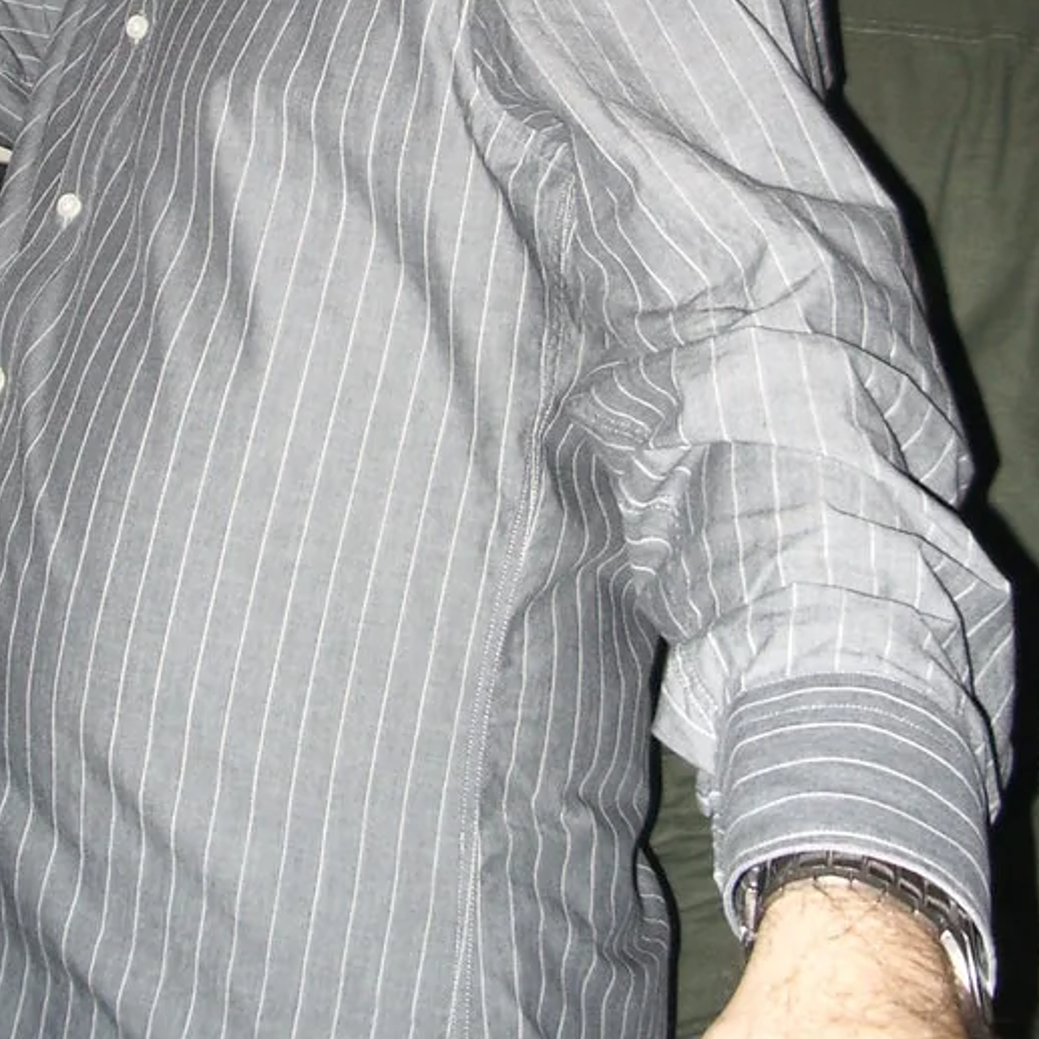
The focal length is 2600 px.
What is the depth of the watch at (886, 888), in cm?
68.0
